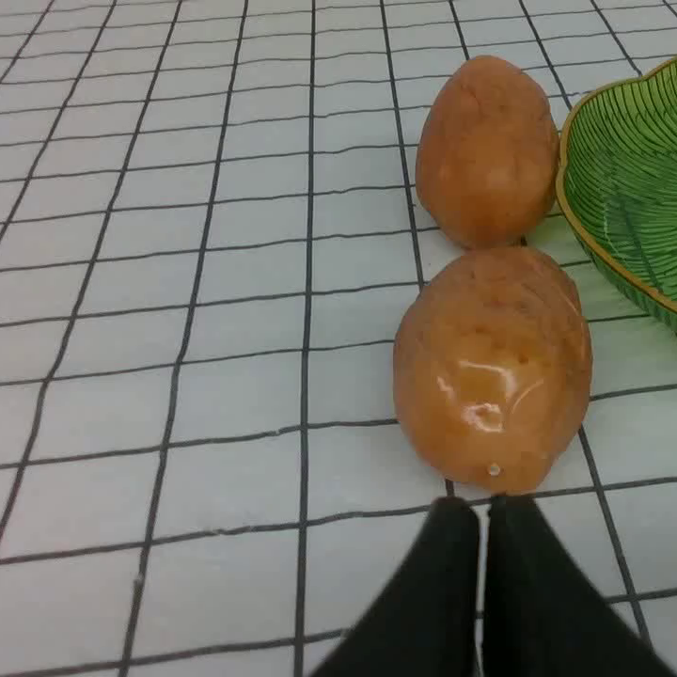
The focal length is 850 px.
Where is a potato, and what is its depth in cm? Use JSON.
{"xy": [492, 341], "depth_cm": 25.4}
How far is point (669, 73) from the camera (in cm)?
41.8
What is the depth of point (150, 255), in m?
0.377
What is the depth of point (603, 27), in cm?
55.5
